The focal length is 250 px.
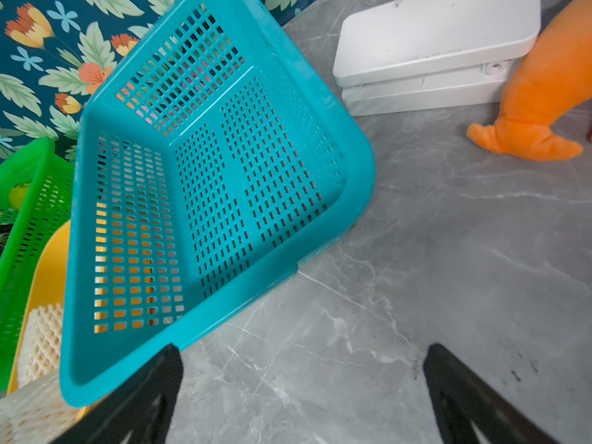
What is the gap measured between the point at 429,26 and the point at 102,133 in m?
0.38

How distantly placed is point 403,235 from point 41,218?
1.596 ft

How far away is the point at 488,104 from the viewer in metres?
0.21

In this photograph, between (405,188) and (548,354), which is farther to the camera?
(405,188)

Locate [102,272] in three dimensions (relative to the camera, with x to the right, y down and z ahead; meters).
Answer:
(-0.180, 0.044, 0.232)

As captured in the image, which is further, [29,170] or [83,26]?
[29,170]

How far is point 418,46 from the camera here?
0.19 metres

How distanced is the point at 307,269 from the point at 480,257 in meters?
0.14

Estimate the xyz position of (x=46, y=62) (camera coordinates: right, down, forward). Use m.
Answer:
(-0.364, -0.217, 0.358)

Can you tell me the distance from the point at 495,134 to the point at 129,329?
0.34m

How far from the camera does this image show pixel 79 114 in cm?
43.1

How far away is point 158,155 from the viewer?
0.37 metres

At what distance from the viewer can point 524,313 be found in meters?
0.16

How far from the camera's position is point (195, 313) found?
0.14 meters

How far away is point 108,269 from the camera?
0.774ft

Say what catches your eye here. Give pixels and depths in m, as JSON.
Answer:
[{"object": "blue basket", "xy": [198, 173], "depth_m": 0.344}, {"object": "bench", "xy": [467, 269], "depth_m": 0.181}]

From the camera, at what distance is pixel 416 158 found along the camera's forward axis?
0.727ft

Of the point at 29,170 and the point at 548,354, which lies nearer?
the point at 548,354
